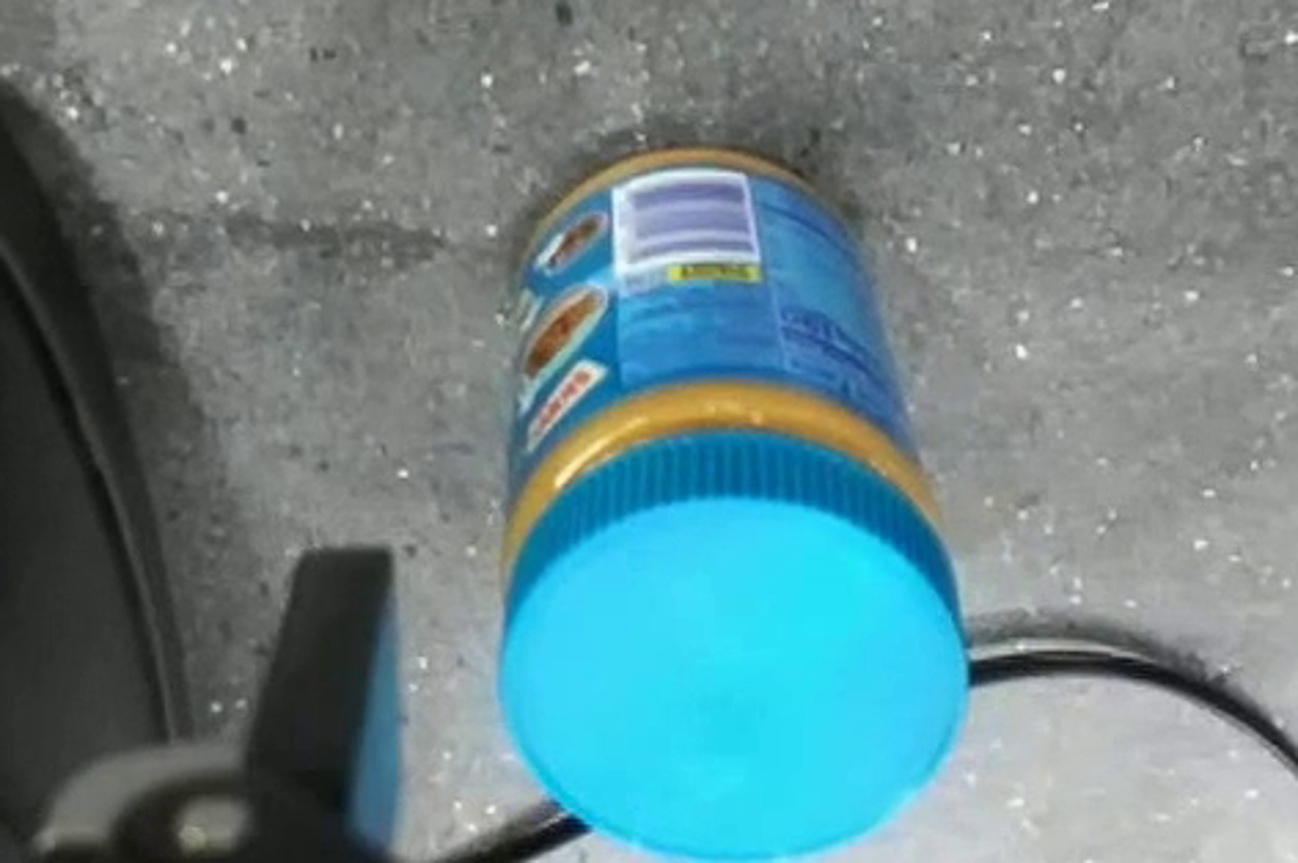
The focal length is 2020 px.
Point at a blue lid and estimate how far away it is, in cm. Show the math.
Location: (727, 611)
Edges: (504, 647), (963, 647)
Span in pixels = 963 − 504 = 459 px
Real span ≈ 7.1 cm
Depth = focal length × real span / span in pixels = 2020 × 7.1 / 459 = 31.2 cm
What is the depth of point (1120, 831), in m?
0.503
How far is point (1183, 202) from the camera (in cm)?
41.3
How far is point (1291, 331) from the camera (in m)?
0.428
